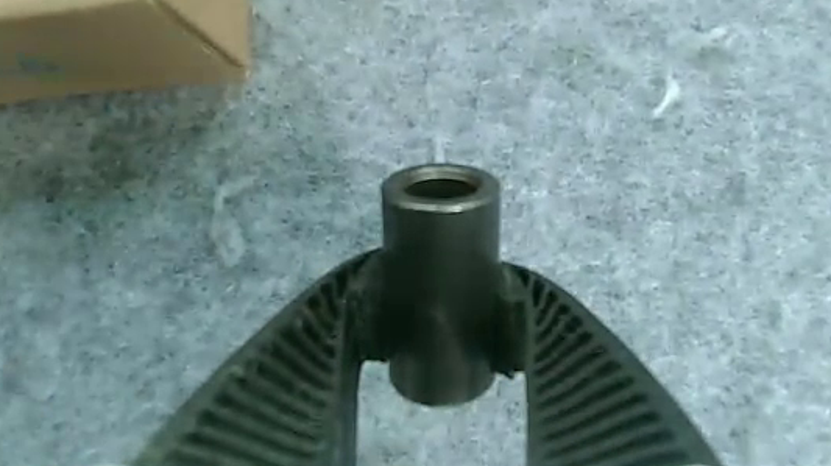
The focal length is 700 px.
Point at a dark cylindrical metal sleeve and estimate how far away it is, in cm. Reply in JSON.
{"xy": [442, 265], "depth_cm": 10.8}
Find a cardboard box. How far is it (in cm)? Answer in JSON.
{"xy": [70, 35], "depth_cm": 14.1}
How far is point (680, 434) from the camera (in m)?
0.08
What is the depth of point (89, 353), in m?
0.17
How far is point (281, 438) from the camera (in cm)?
8.3
